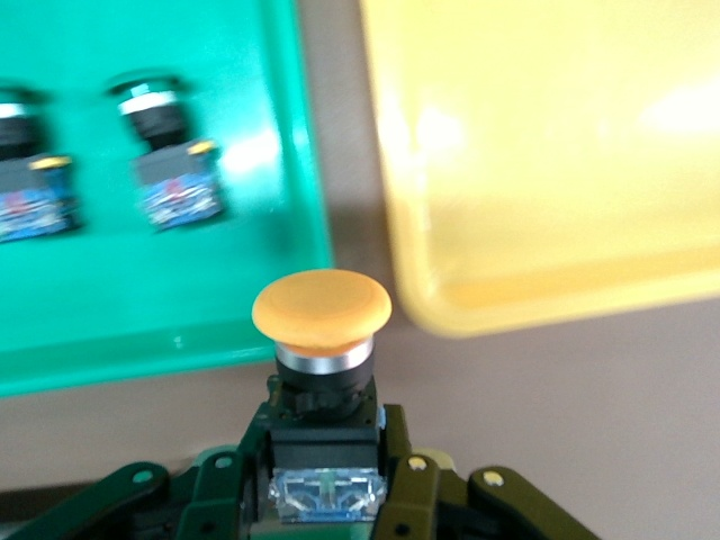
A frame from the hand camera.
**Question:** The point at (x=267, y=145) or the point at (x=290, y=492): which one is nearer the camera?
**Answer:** The point at (x=290, y=492)

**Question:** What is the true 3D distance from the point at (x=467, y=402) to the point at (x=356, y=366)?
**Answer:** Around 7.4 inches

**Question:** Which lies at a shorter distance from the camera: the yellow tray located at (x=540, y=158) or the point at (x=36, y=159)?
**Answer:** The point at (x=36, y=159)

